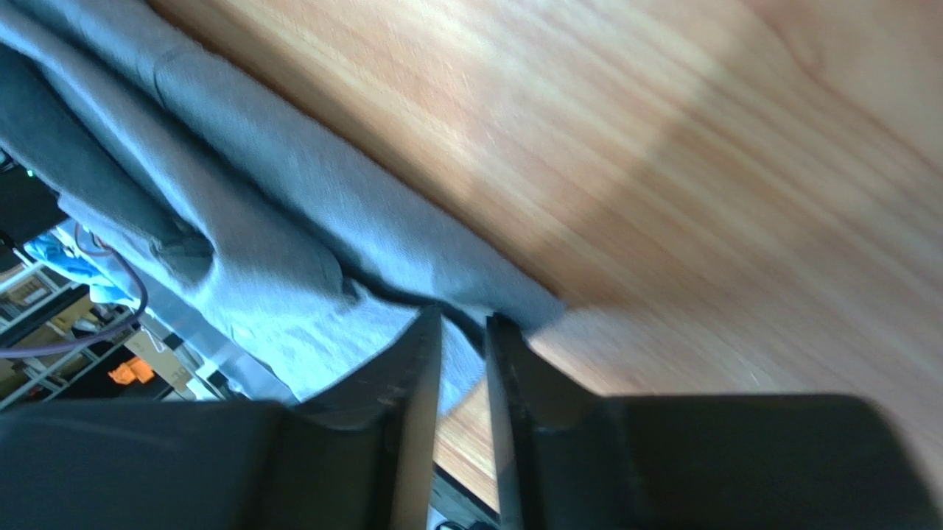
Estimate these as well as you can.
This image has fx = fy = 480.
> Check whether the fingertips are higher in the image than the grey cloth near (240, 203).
no
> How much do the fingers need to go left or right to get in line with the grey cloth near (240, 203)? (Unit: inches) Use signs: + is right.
-3
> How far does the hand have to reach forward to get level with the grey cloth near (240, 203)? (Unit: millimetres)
28
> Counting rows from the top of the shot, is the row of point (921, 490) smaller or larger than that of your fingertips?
larger
